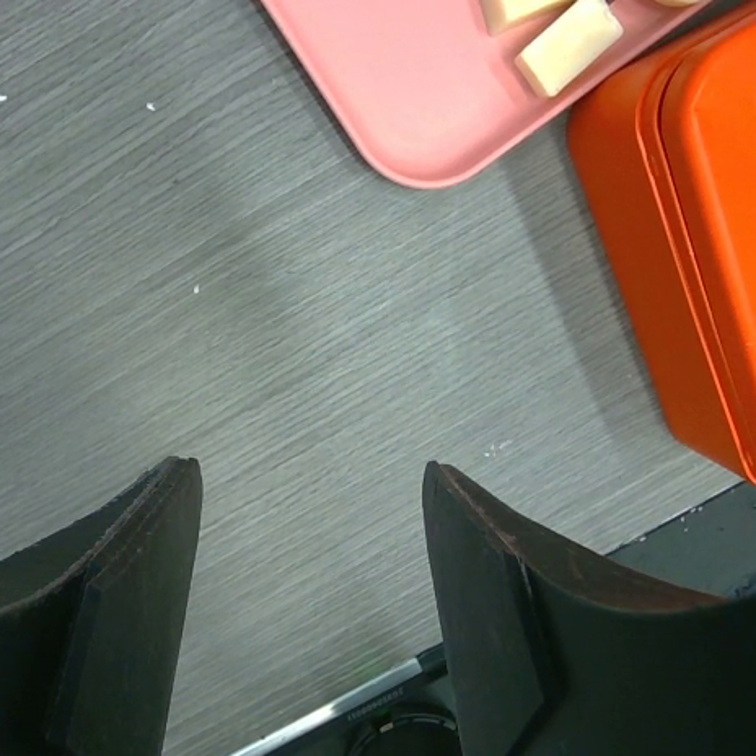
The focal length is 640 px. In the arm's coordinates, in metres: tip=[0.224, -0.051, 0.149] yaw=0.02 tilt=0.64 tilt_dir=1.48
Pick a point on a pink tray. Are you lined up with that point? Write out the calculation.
Pink tray: pixel (426, 90)
Spot straight below the gripper: (288, 362)
Gap right in the image ≈ 0.055 m
Gap up in the image ≈ 0.110 m
Image right, in the arm's axes = (cos(yaw), sin(yaw)) = (cos(0.02), sin(0.02)) = (1.000, 0.020)
Image up, in the arm's axes = (-sin(yaw), cos(yaw)) = (-0.020, 1.000)
Move = gap right × image right + gap up × image up = 0.055 × (1.000, 0.020) + 0.110 × (-0.020, 1.000) = (0.053, 0.111) m
Target = tip + move = (0.224, -0.051) + (0.053, 0.111) = (0.277, 0.060) m
Length of the move = √(0.053² + 0.111²) = 0.123 m
Lined up (within 0.02 m)? 0.123 ≥ 0.02, so no
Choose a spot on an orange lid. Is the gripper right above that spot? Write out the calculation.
Orange lid: pixel (751, 121)
Spot straight below the gripper: (288, 362)
Gap right in the image ≈ 0.146 m
Gap up in the image ≈ 0.089 m
Image right, in the arm's axes = (cos(yaw), sin(yaw)) = (cos(0.02), sin(0.02)) = (1.000, 0.020)
Image up, in the arm's axes = (-sin(yaw), cos(yaw)) = (-0.020, 1.000)
Move = gap right × image right + gap up × image up = 0.146 × (1.000, 0.020) + 0.089 × (-0.020, 1.000) = (0.144, 0.092) m
Target = tip + move = (0.224, -0.051) + (0.144, 0.092) = (0.368, 0.041) m
Length of the move = √(0.144² + 0.092²) = 0.171 m
Lined up (within 0.02 m)? 0.171 ≥ 0.02, so no
